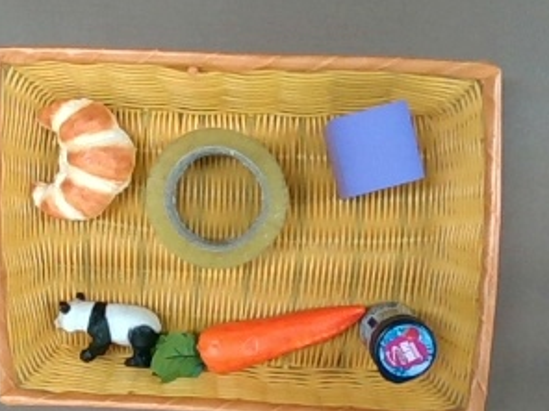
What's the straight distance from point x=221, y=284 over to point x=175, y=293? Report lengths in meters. That's roughly 0.041 m.
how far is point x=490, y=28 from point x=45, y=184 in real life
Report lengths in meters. Looks like 0.393 m.
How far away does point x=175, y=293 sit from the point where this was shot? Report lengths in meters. About 0.620 m.
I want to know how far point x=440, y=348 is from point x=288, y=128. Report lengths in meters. Approximately 0.225 m.
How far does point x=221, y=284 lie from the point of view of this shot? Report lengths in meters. The camera is 0.621 m from point x=221, y=284.
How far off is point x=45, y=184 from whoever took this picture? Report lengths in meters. It's 0.603 m away.
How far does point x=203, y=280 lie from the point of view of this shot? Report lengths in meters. 0.621 m.
